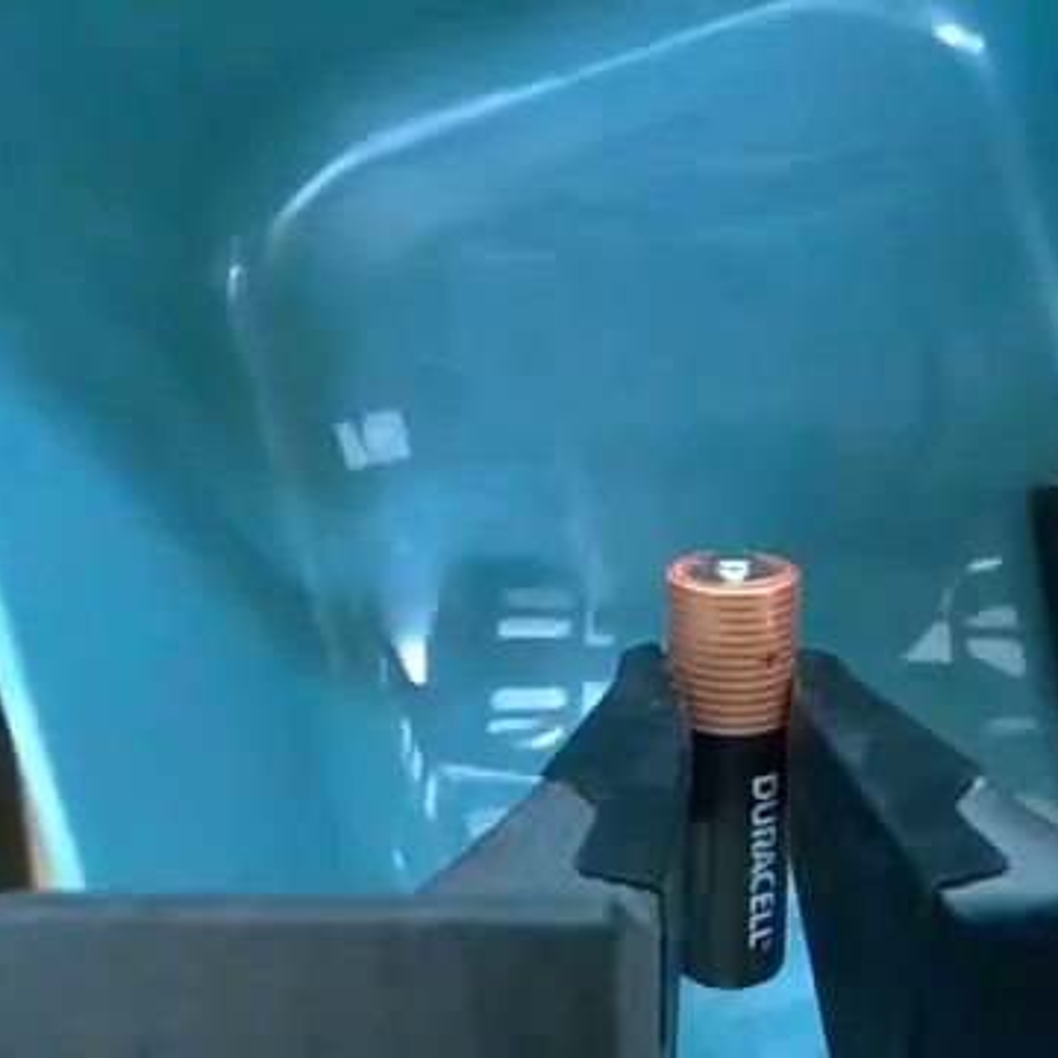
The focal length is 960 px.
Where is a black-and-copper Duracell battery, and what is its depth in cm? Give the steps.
Pixel: (730, 586)
Edges: (733, 553), (733, 985)
Apparent span = 985 - 553 = 432 px
True span: about 4.5 cm
Distance = focal length * true span / apparent span = 960 * 4.5 / 432 = 10.0 cm
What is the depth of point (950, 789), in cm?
7.3
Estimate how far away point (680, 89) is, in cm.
13.0
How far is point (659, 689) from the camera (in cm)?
9.4
